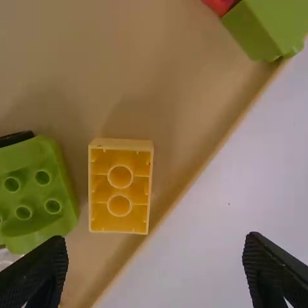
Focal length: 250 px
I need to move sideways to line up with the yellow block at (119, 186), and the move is 1.9 cm left.
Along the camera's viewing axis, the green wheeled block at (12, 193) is 12.8 cm out.
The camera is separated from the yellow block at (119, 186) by 12.9 cm.
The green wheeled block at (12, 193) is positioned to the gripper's left.
